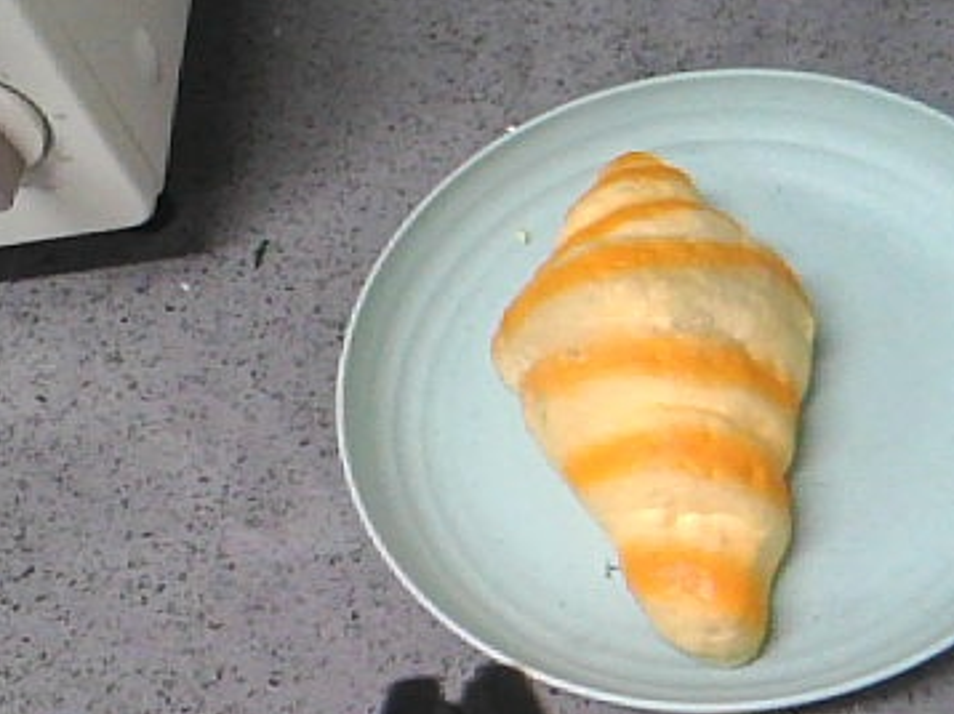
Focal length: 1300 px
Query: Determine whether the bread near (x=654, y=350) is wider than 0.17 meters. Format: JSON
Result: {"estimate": false}
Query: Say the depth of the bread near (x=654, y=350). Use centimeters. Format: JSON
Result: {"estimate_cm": 32.3}
